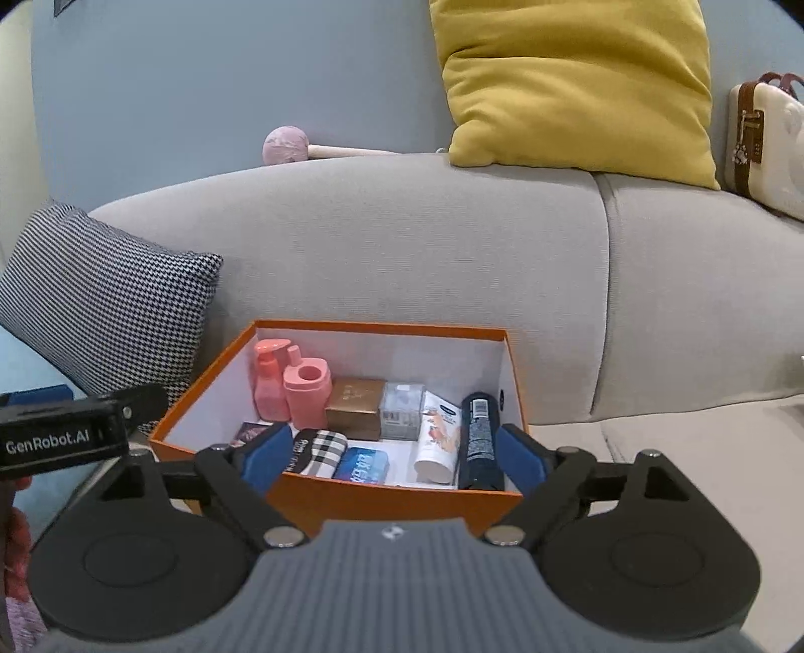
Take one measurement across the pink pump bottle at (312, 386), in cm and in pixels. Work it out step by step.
Actual span ≈ 5.0 cm
Opposite edges: (284, 387), (332, 386)
Apparent span = √((332 − 284)² + (387 − 386)²) = 48 px
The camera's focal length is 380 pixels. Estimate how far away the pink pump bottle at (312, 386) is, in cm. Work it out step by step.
Distance = focal length × actual span ÷ apparent span = 380 × 5.0 ÷ 48 = 39.6 cm
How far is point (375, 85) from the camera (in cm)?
43.4
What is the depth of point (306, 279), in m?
0.402
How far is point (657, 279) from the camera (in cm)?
37.3
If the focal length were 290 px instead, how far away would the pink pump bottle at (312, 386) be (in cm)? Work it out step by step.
Distance = focal length × actual span ÷ apparent span = 290 × 5.0 ÷ 48 = 30.2 cm
